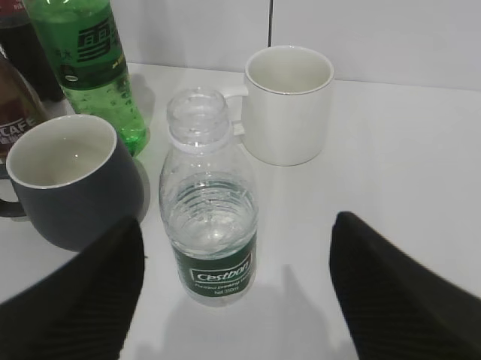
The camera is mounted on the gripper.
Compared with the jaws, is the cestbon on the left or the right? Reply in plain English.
Left, judging by the image.

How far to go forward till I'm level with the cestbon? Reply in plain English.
Roughly 61 mm ahead of the tips.

